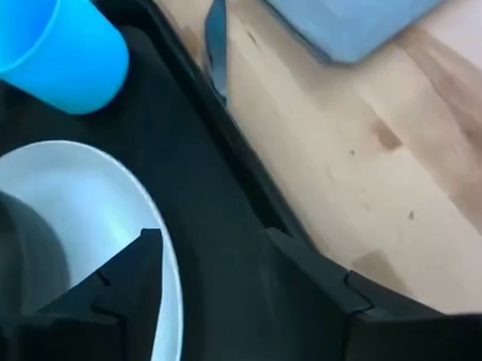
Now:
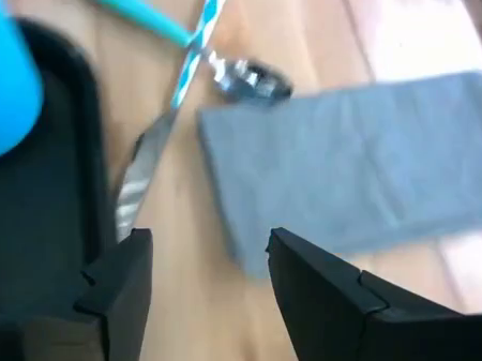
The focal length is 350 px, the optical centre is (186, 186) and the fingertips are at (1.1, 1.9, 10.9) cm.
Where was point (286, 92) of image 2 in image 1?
out of view
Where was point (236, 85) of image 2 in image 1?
out of view
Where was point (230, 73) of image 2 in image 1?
out of view
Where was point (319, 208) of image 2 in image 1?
out of view
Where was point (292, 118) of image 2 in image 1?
out of view
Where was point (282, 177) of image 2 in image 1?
out of view
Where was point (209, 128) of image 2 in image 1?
out of view
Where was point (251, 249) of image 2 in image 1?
[334, 40]
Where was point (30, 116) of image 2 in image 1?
[122, 58]
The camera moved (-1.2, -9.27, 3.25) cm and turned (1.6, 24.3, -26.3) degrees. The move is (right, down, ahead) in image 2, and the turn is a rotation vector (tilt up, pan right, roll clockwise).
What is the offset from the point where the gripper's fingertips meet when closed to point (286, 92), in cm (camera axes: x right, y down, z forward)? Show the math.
In image 1: out of view, so can't triangulate
Depth by eye ≈ 23.8 cm
Right of the camera = (x − centre x) × depth ÷ focal length = (286 − 186) × 23.8 ÷ 350 = 6.8 cm
Down from the camera = (y − centre y) × depth ÷ focal length = (92 − 186) × 23.8 ÷ 350 = -6.4 cm
From the fingertips = (right, down, depth) − fingertips = (6.8, -6.4, 23.8) − (1.1, 1.9, 10.9) = (5.7, -8.3, 12.9) cm
Would the fingertips close on that exact spot? no
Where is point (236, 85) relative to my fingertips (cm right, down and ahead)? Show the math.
In image 1: out of view, so can't triangulate
Depth by eye ≈ 24.7 cm
Right of the camera = (x − centre x) × depth ÷ focal length = (236 − 186) × 24.7 ÷ 350 = 3.5 cm
Down from the camera = (y − centre y) × depth ÷ focal length = (85 − 186) × 24.7 ÷ 350 = -7.1 cm
From the fingertips = (right, down, depth) − fingertips = (3.5, -7.1, 24.7) − (1.1, 1.9, 10.9) = (2.4, -9.0, 13.8) cm
Would the fingertips close on that exact spot? no
